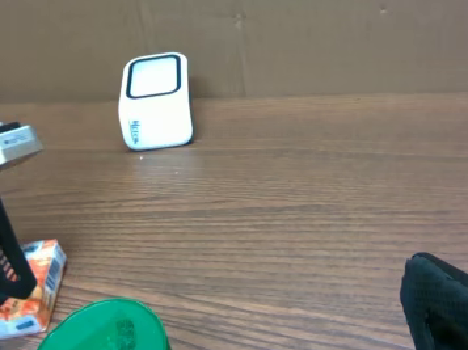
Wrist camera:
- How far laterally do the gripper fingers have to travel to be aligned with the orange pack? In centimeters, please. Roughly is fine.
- 13 centimeters to the left
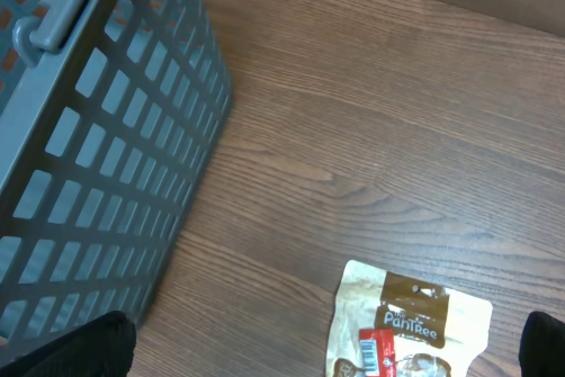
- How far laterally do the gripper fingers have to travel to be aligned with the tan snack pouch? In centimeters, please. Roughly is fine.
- 12 centimeters to the right
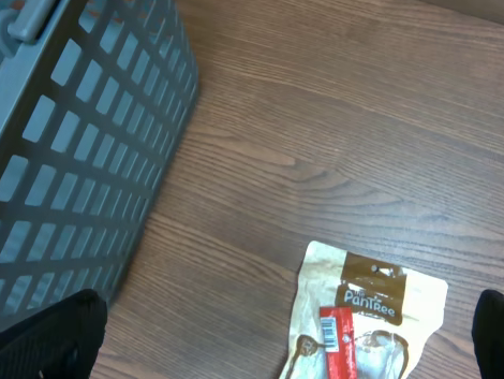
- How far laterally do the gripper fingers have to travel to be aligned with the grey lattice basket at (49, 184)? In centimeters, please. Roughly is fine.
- 15 centimeters to the left
